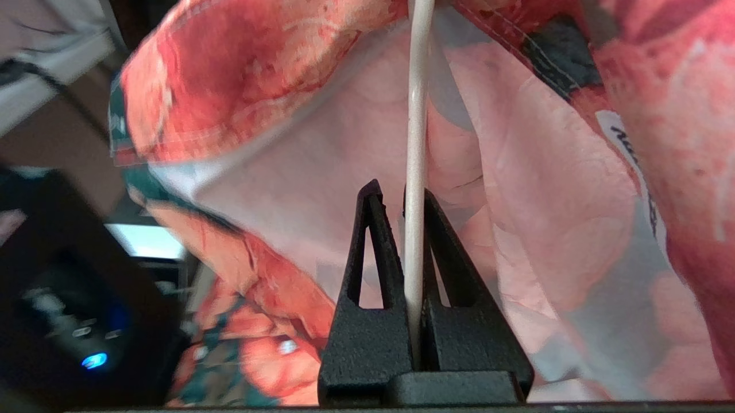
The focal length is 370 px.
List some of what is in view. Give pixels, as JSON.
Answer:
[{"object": "hanger", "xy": [415, 171]}]

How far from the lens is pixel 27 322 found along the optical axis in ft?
0.939

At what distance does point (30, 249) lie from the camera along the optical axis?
28.1 centimetres

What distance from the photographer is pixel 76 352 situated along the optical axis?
1.090 feet

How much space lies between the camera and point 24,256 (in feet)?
0.912
